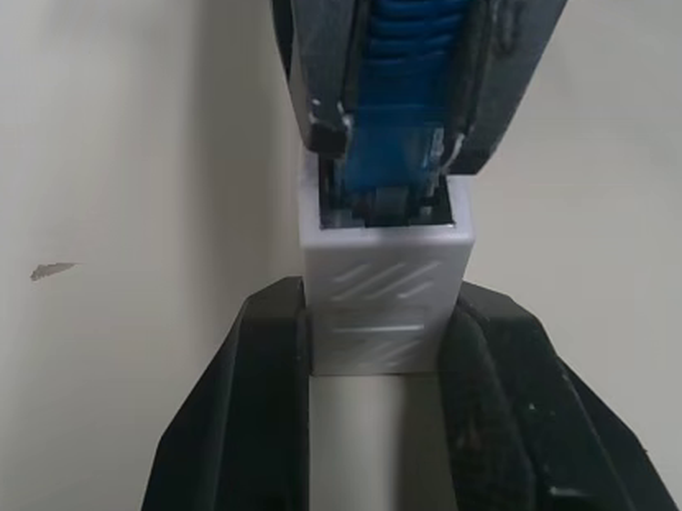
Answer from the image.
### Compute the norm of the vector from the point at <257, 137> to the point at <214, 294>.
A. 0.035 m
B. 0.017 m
A. 0.035 m

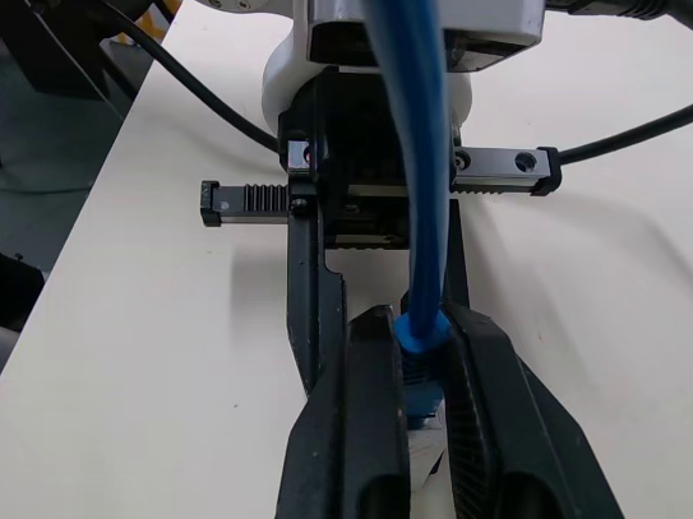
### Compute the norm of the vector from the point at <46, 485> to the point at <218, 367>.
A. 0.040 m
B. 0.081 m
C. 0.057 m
C. 0.057 m

